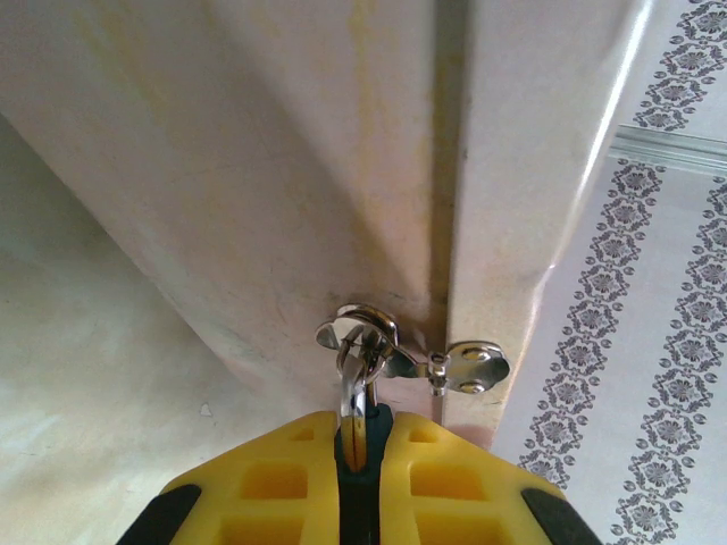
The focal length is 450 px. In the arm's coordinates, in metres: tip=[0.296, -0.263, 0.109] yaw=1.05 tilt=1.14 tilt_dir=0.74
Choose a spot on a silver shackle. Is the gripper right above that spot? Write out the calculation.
Silver shackle: at (354, 392)
Spot straight below the gripper: (61, 299)
Error right in the picture ≈ -0.003 m
Error up in the picture ≈ 0.021 m, after correcting for the viewing angle (in raw pixels, the point is below the landing spot)
Picture right, in the arm's axes = (cos(yaw), sin(yaw)) = (cos(1.05), sin(1.05)) = (0.498, 0.867)
Picture up, in the arm's axes = (-sin(yaw), cos(yaw)) = (-0.867, 0.498)
Move = error right · picture right + error up · picture up = -0.003 · (0.498, 0.867) + 0.021 · (-0.867, 0.498) = (-0.020, 0.008) m
Goal = tip + move = (0.296, -0.263) + (-0.020, 0.008) = (0.276, -0.255) m
Distance to move = √((-0.020)² + 0.008²) = 0.022 m
Lined up (within 0.02 m)? 0.022 ≥ 0.02, so no
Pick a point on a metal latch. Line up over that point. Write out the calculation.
Metal latch: at (475, 366)
Spot straight below the gripper: (61, 299)
Error right in the picture ≈ 0.012 m
Error up in the picture ≈ 0.021 m, after correcting for the viewing angle (in raw pixels, the point is below the landing spot)
Picture right, in the arm's axes = (cos(yaw), sin(yaw)) = (cos(1.05), sin(1.05)) = (0.498, 0.867)
Picture up, in the arm's axes = (-sin(yaw), cos(yaw)) = (-0.867, 0.498)
Move = error right · picture right + error up · picture up = 0.012 · (0.498, 0.867) + 0.021 · (-0.867, 0.498) = (-0.012, 0.021) m
Goal = tip + move = (0.296, -0.263) + (-0.012, 0.021) = (0.284, -0.242) m
Distance to move = √((-0.012)² + 0.021²) = 0.024 m
Already lined up (within 0.02 m)? 0.024 ≥ 0.02, so no
